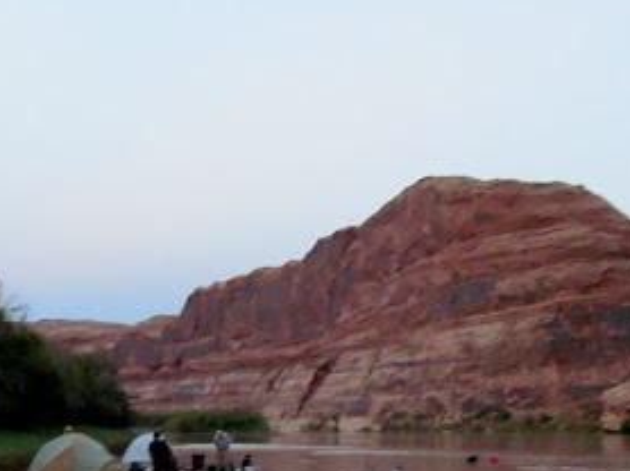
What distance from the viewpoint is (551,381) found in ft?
222

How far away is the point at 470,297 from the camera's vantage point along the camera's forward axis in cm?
7997

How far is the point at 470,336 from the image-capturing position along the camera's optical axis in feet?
248

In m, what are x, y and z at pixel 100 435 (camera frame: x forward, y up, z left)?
(50.23, -10.32, 11.02)

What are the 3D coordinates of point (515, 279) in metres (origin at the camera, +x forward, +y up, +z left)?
(77.63, -3.51, -15.19)

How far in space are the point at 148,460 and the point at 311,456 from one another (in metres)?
15.9

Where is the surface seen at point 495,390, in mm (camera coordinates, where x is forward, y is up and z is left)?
(70300, -10927, -12540)

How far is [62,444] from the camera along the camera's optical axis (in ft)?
68.7

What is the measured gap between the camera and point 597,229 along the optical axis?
8014cm

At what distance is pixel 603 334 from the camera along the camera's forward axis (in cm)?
6705

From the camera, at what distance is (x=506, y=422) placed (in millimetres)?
67557

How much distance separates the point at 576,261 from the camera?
75.9 m

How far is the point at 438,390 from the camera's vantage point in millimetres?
74336

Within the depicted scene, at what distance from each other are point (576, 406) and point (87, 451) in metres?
49.2

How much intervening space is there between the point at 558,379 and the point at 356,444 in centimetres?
2084
